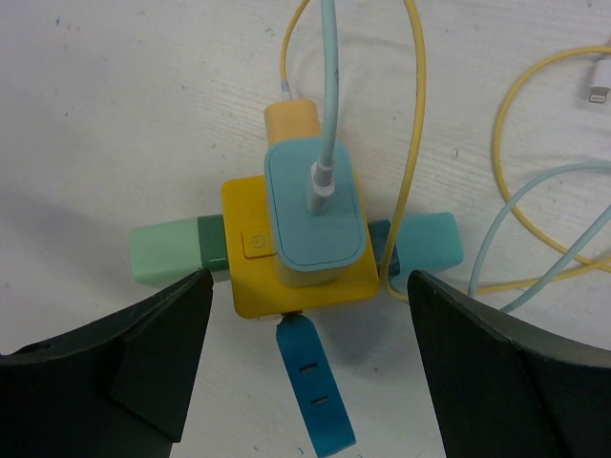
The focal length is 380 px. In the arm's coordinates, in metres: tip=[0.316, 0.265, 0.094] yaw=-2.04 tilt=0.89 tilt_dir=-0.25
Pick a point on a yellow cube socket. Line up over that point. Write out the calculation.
Yellow cube socket: pixel (250, 279)
Spot straight below the gripper: (309, 280)
Offset right in the picture ≈ -0.022 m
Offset up in the picture ≈ 0.000 m
Picture right, in the arm's axes = (cos(yaw), sin(yaw)) = (cos(-2.04), sin(-2.04)) = (-0.452, -0.892)
Picture up, in the arm's axes = (-sin(yaw), cos(yaw)) = (0.892, -0.452)
Move = offset right · picture right + offset up · picture up = -0.022 · (-0.452, -0.892) + 0.000 · (0.892, -0.452) = (0.010, 0.020) m
Goal = tip + move = (0.316, 0.265) + (0.010, 0.020) = (0.326, 0.285) m
Length of the move = √(0.010² + 0.020²) = 0.022 m
Already lined up (within 0.02 m)? 0.022 ≥ 0.02, so no
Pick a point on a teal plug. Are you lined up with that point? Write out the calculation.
Teal plug: pixel (427, 243)
Spot straight below the gripper: (309, 280)
Offset right in the picture ≈ 0.046 m
Offset up in the picture ≈ 0.013 m
Picture right, in the arm's axes = (cos(yaw), sin(yaw)) = (cos(-2.04), sin(-2.04)) = (-0.452, -0.892)
Picture up, in the arm's axes = (-sin(yaw), cos(yaw)) = (0.892, -0.452)
Move = offset right · picture right + offset up · picture up = 0.046 · (-0.452, -0.892) + 0.013 · (0.892, -0.452) = (-0.009, -0.047) m
Goal = tip + move = (0.316, 0.265) + (-0.009, -0.047) = (0.307, 0.218) m
Length of the move = √((-0.009)² + (-0.047)²) = 0.048 m
Lined up (within 0.02 m)? 0.048 ≥ 0.02, so no
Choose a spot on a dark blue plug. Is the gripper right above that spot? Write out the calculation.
Dark blue plug: pixel (317, 393)
Spot straight below the gripper: (309, 280)
Offset right in the picture ≈ 0.006 m
Offset up in the picture ≈ -0.042 m
Picture right, in the arm's axes = (cos(yaw), sin(yaw)) = (cos(-2.04), sin(-2.04)) = (-0.452, -0.892)
Picture up, in the arm's axes = (-sin(yaw), cos(yaw)) = (0.892, -0.452)
Move = offset right · picture right + offset up · picture up = 0.006 · (-0.452, -0.892) + (-0.042) · (0.892, -0.452) = (-0.040, 0.014) m
Goal = tip + move = (0.316, 0.265) + (-0.040, 0.014) = (0.276, 0.279) m
Length of the move = √((-0.040)² + 0.014²) = 0.042 m
Lined up (within 0.02 m)? 0.042 ≥ 0.02, so no
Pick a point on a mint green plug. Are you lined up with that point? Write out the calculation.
Mint green plug: pixel (170, 251)
Spot straight below the gripper: (309, 280)
Offset right in the picture ≈ -0.062 m
Offset up in the picture ≈ 0.010 m
Picture right, in the arm's axes = (cos(yaw), sin(yaw)) = (cos(-2.04), sin(-2.04)) = (-0.452, -0.892)
Picture up, in the arm's axes = (-sin(yaw), cos(yaw)) = (0.892, -0.452)
Move = offset right · picture right + offset up · picture up = -0.062 · (-0.452, -0.892) + 0.010 · (0.892, -0.452) = (0.037, 0.051) m
Goal = tip + move = (0.316, 0.265) + (0.037, 0.051) = (0.353, 0.316) m
Length of the move = √(0.037² + 0.051²) = 0.063 m
Lined up (within 0.02 m)? 0.063 ≥ 0.02, so no
